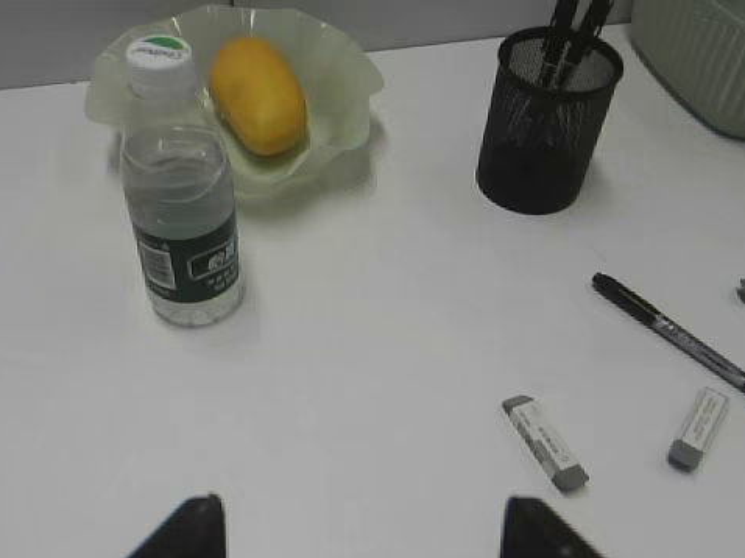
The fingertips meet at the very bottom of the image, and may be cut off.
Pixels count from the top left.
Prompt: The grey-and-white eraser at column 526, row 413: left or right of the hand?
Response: right

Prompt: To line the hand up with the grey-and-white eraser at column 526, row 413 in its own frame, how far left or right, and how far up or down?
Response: right 9.8 cm, down 11.6 cm

